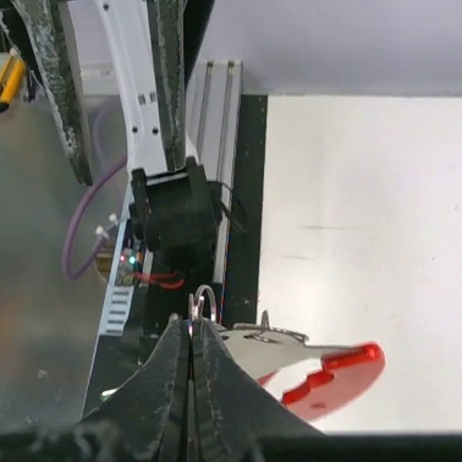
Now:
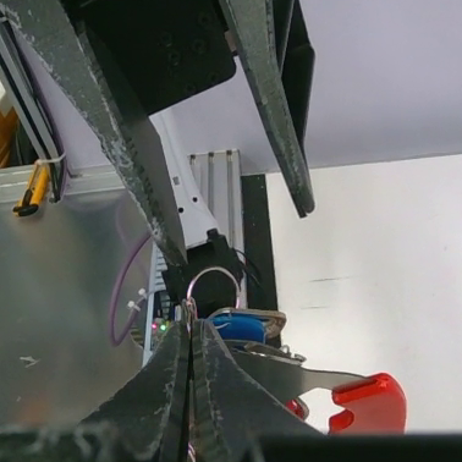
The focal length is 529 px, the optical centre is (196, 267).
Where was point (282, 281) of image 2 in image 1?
[269, 224]
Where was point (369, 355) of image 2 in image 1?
[352, 318]
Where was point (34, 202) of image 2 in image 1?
[5, 99]
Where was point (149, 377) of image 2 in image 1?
on the gripper
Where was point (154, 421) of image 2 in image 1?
on the gripper
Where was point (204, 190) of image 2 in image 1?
[197, 106]
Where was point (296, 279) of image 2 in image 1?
[285, 222]
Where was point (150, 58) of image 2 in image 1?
moved
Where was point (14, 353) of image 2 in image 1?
out of view
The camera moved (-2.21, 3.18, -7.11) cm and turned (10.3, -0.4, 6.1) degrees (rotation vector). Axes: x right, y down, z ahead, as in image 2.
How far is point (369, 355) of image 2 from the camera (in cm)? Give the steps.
Match in image 1: (352, 318)
Lens distortion: small
Corrected for the turn = (352, 318) rotated by (-10.3, 0.4, -6.1) degrees = (371, 399)
Parallax in y = 399 − 355 = 44 px
Pixels from centre = 399 − 267 = 132 px
Depth = (focal length × move down − pixels from centre × move ahead) / parallax = (529 × 3.18 − 132 × (-7.11)) / 44 = (1682.22 − (-938.52)) / 44 = 2620.74 / 44 = 59.6 cm
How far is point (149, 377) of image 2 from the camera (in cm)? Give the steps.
Match in image 1: it moves with the camera, so can't triangulate
Depth ≈ 10.0 cm
